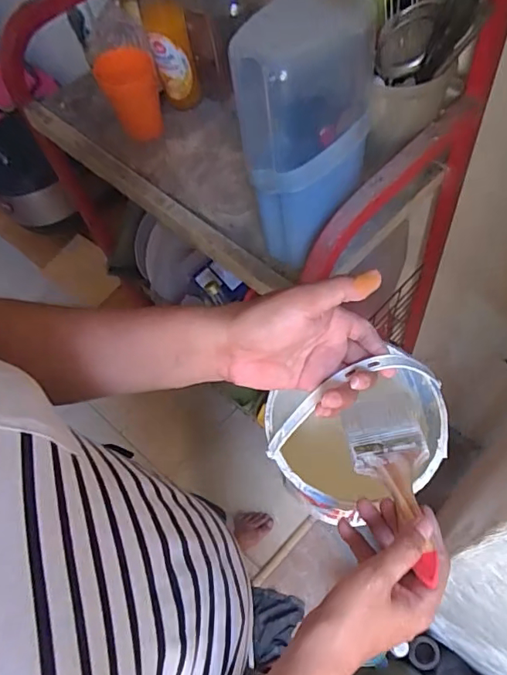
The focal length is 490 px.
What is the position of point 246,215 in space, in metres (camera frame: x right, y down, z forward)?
(0.002, -0.165, 0.762)

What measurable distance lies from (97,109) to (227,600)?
2.813 ft

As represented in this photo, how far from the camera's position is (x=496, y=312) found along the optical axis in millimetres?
985

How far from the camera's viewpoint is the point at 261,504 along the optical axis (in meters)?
1.45

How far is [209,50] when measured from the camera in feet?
2.86

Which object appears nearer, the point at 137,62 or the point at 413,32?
the point at 413,32

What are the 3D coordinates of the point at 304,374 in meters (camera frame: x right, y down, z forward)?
(0.047, 0.036, 0.408)

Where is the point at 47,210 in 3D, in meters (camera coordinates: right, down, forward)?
(-0.538, -0.319, 1.520)

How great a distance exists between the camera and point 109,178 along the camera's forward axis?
0.88m

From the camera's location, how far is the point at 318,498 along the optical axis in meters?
0.45

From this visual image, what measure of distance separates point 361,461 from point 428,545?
9.9cm

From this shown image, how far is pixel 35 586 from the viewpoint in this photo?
0.24 metres

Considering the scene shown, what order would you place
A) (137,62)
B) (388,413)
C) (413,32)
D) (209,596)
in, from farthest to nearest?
(137,62), (413,32), (388,413), (209,596)

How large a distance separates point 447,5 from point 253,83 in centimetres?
21.7

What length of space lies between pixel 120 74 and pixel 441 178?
19.90 inches

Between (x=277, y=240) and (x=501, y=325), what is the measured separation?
592mm

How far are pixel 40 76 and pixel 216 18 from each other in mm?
1436

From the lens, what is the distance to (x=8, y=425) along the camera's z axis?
0.27 meters

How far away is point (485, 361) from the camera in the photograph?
40.60 inches

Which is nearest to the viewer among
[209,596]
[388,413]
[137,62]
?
[209,596]

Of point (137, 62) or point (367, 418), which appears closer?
point (367, 418)

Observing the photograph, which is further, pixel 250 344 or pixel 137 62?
pixel 137 62

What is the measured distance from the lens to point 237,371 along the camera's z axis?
0.38 metres
